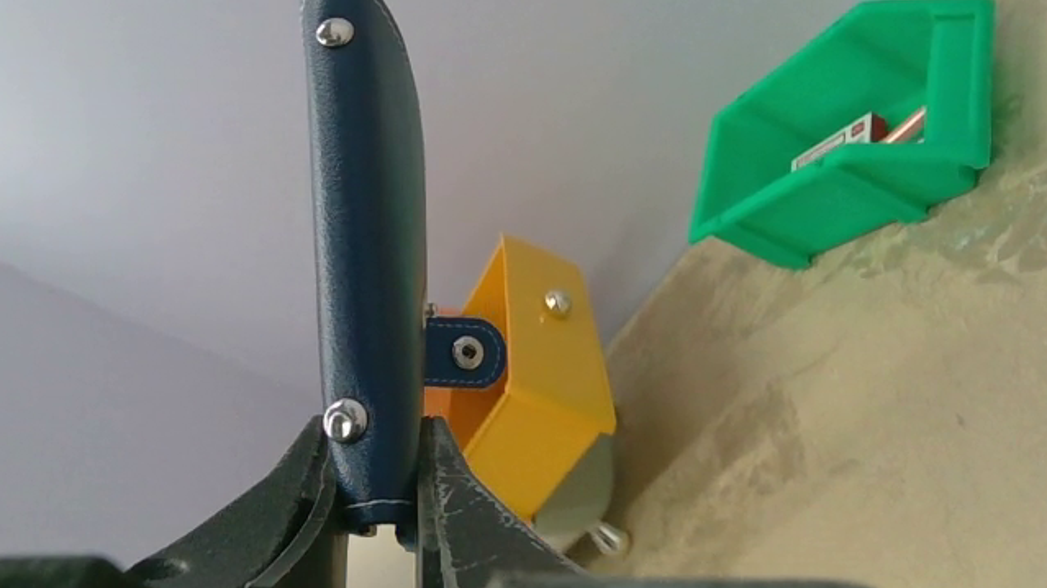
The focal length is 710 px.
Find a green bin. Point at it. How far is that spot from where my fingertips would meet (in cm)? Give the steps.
Where the fingertips would meet: pixel (386, 427), depth ≈ 14.8 cm
Green bin: pixel (897, 59), depth ≈ 44.9 cm
Forward = object depth - fingertip depth = 44.9 - 14.8 = 30.1 cm
Right of the fingertips ≈ 31.3 cm
Down from the fingertips ≈ -18.5 cm
Distance = sqrt(forward^2 + right^2 + down^2) = sqrt(30.1^2 + 31.3^2 + (-18.5)^2) = 47.2 cm
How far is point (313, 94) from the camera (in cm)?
12.7
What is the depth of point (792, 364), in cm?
47.5
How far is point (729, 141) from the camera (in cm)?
53.7
